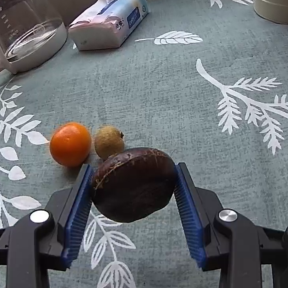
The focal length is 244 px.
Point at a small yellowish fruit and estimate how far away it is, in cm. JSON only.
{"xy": [109, 141], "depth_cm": 20.0}
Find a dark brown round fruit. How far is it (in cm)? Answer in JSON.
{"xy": [134, 189], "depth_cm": 9.9}
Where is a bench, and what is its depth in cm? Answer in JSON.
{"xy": [215, 123], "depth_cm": 20.1}
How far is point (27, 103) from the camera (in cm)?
33.5
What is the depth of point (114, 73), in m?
0.304
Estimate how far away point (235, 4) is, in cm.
36.5
